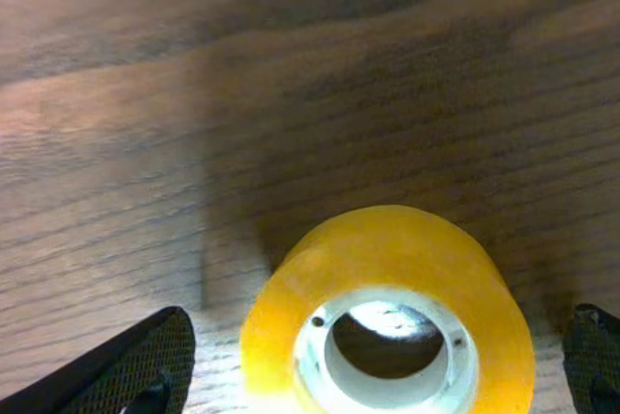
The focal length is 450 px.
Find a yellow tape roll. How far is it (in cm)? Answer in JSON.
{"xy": [386, 255], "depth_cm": 8.0}
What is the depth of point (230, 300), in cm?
10.5
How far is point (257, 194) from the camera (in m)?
0.099
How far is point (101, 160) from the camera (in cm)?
10.1
